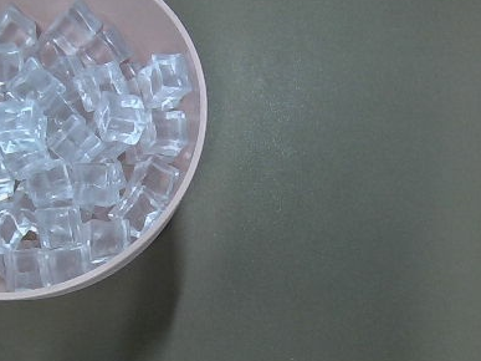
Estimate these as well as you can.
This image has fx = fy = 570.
the ice at (x=76, y=26)_width (meters) = 0.030
